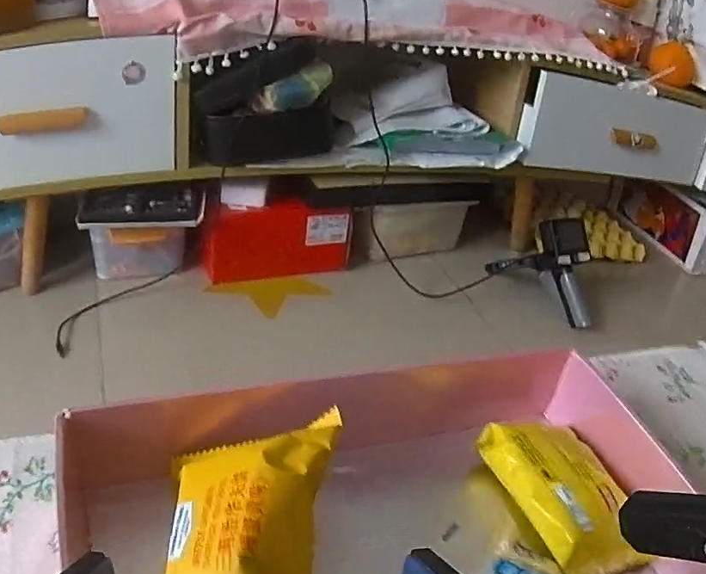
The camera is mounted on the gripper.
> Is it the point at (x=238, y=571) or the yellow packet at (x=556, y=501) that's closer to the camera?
the point at (x=238, y=571)
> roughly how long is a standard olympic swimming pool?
an olympic swimming pool is 50 metres long.
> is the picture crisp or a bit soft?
a bit soft and grainy
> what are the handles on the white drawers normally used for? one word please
pulling
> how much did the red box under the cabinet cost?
can't tell from the photo
